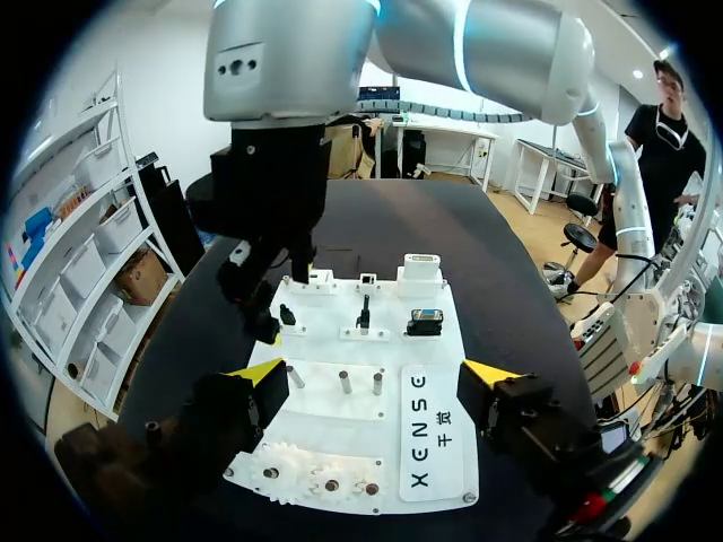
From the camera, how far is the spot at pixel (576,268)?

~1544 mm

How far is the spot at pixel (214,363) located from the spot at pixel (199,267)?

~254 mm

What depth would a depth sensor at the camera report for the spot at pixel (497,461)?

~160 mm

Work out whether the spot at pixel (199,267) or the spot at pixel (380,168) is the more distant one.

The spot at pixel (380,168)

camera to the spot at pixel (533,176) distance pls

~2419 mm

